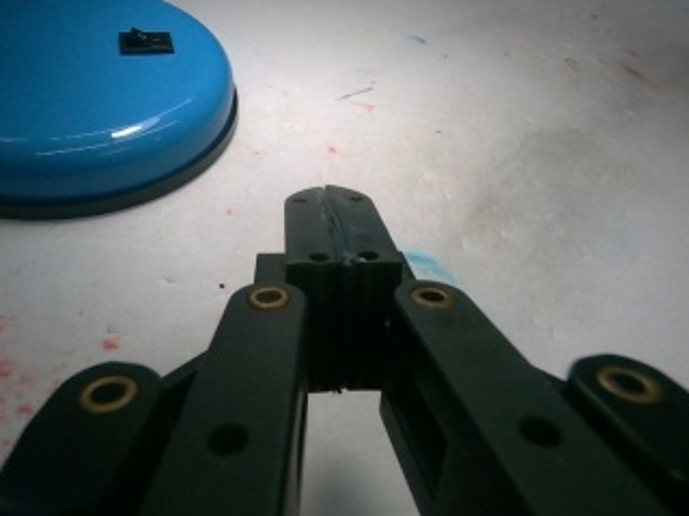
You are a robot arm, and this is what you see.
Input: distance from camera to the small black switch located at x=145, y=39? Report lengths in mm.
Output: about 188 mm
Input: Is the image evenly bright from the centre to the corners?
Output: No, the corners look darker than the middle.
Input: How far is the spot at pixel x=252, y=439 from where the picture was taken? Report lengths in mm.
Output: about 51 mm
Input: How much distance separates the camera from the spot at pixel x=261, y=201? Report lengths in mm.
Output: about 181 mm
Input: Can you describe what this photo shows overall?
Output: A black gripper with its two fingers closed together reaches over a pale, whitish surface marked with reddish and blue smudges. At the upper left is part of a glossy blue rounded object with a dark rim and a small black switch on top.
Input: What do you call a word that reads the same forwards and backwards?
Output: It is called a palindrome.
